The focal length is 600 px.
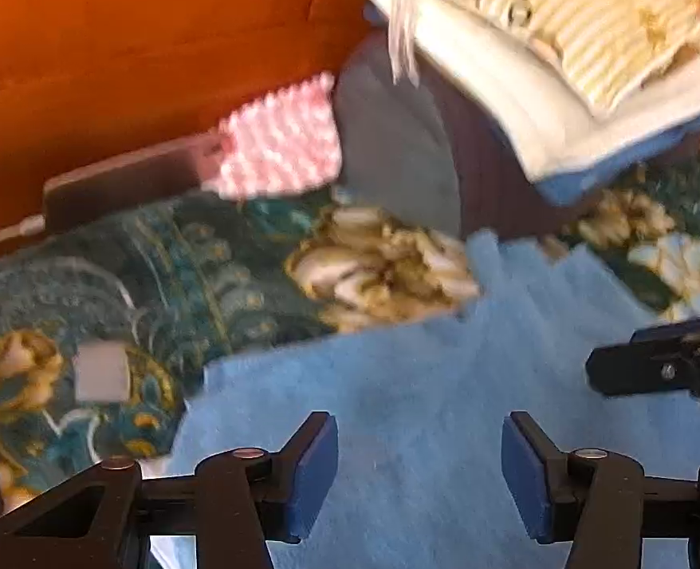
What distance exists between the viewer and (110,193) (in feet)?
1.34

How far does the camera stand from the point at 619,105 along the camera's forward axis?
35.5 centimetres

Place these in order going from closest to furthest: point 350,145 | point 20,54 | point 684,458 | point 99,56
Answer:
point 684,458 < point 20,54 < point 99,56 < point 350,145

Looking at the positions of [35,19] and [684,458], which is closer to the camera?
[684,458]

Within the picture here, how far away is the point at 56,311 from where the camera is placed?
33.1 cm

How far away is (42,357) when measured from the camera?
29.8cm

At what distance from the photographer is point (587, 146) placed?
1.176 feet

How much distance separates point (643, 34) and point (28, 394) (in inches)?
17.30

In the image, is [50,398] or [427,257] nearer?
[50,398]

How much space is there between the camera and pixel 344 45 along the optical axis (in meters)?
0.49

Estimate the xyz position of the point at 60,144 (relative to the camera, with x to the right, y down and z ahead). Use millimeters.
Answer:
(-203, -96, 372)

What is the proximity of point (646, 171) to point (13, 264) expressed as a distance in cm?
60.8

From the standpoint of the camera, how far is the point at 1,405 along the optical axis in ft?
0.89

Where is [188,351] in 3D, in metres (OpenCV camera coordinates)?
(-0.091, 0.037, 0.326)

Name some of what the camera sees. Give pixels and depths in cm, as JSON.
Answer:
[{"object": "light blue garment", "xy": [429, 369], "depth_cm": 20.7}]

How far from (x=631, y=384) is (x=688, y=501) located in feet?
0.31

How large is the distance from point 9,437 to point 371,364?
0.19m

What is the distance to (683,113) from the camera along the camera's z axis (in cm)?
40.7
